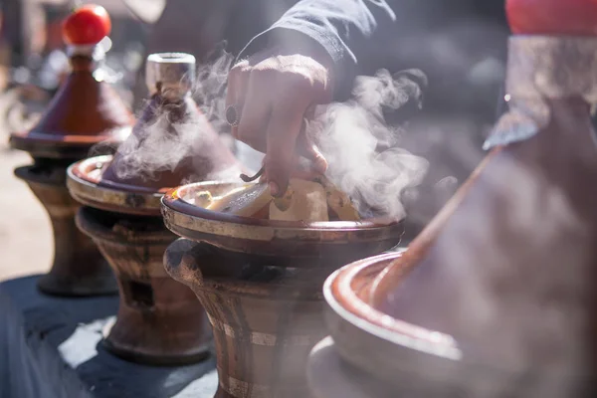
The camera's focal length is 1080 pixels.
Find the depth of pixel (134, 152).
=> 1.52 m
Find the distance between the piece of food in pot @ (243, 201) and the pedestal base of pot @ (146, 293).
=> 0.33 m
How far away from the viewer does the conical tagine lid @ (170, 135) sit?
=> 1.52 m
quick q: the pedestal base of pot @ (146, 293) under 2.8 m from the cam?
=> Yes
Report the depth value at the piece of food in pot @ (243, 201).
=> 1.29 m
